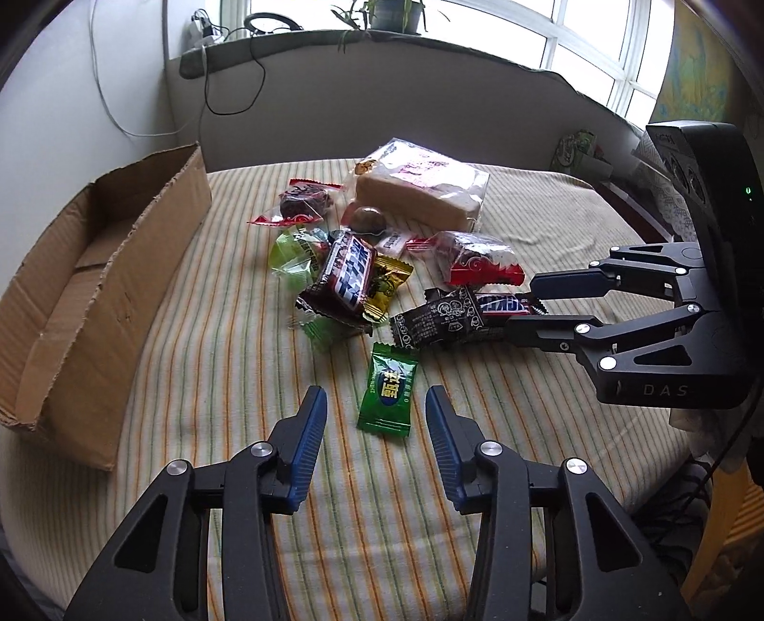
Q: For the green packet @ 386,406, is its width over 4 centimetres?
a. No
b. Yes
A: a
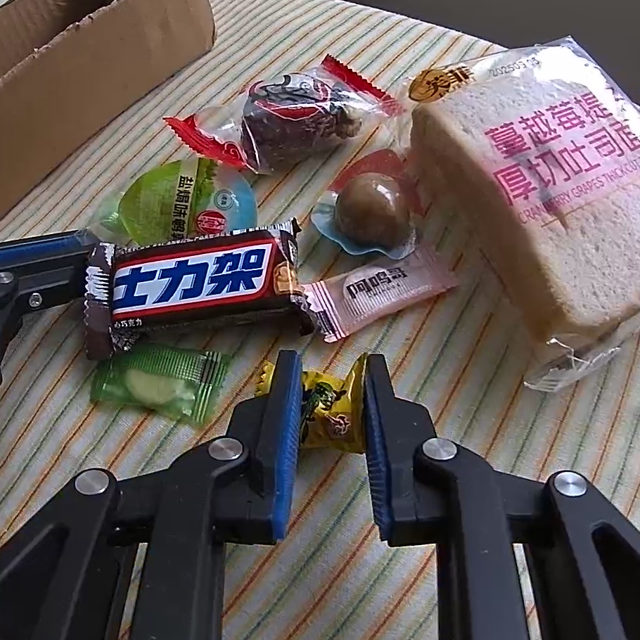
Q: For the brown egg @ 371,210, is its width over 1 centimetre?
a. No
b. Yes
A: b
